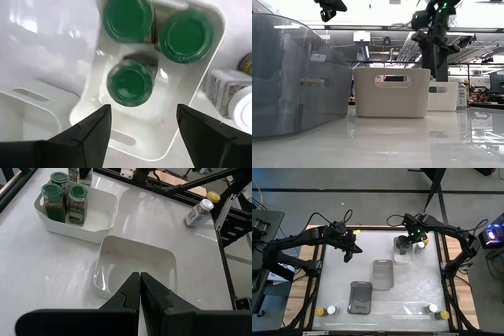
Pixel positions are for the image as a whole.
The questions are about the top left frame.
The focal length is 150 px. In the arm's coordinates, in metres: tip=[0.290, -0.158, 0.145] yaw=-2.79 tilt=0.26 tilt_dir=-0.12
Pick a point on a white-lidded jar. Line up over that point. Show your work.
White-lidded jar: pixel (250, 105)
Spot straight below the gripper: (151, 96)
Error right in the picture ≈ 0.087 m
Error up in the picture ≈ -0.005 m
Picture right, in the arm's axes = (cos(yaw), sin(yaw)) = (cos(-2.79), sin(-2.79)) = (-0.939, -0.344)
Picture up, in the arm's axes = (-sin(yaw), cos(yaw)) = (0.344, -0.939)
Move = error right × picture right + error up × picture up = 0.087 × (-0.939, -0.344) + (-0.005) × (0.344, -0.939) = (-0.083, -0.025) m
Target = tip + move = (0.290, -0.158) + (-0.083, -0.025) = (0.207, -0.183) m
Distance to move = √((-0.083)² + (-0.025)²) = 0.087 m
Lined up already (within 0.02 m)? 0.087 ≥ 0.02, so no
